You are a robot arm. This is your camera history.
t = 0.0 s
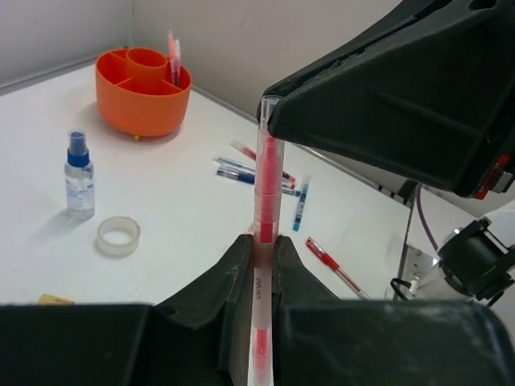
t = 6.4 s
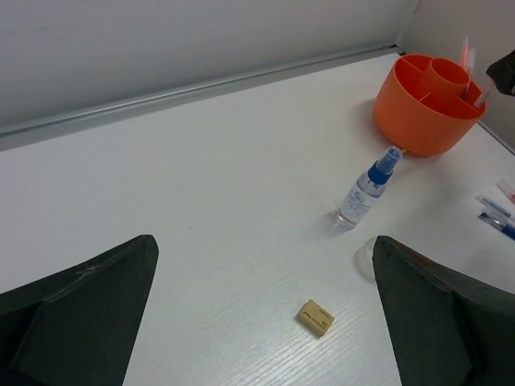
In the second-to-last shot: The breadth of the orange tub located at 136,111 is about 5.5in.
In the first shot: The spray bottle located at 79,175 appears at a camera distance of 16.3in.
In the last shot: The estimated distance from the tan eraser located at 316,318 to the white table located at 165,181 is 9.2in.
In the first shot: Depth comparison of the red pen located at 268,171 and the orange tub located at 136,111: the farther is the orange tub.
